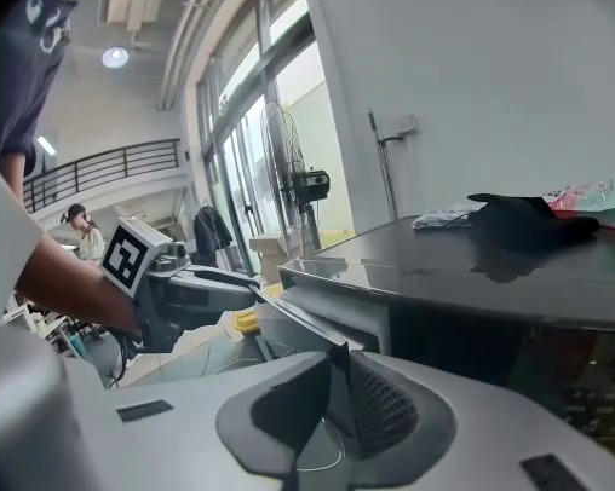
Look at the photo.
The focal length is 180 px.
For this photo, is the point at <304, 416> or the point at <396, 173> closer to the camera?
Measured from the camera, the closer of the point at <304, 416> and the point at <396, 173> is the point at <304, 416>.
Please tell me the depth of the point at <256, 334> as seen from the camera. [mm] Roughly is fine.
From where the picture was taken, the point at <256, 334> is about 771 millimetres away.
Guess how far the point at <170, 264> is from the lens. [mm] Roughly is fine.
The distance from the camera to the point at <170, 264> is 209 millimetres.
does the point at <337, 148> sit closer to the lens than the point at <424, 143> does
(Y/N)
N
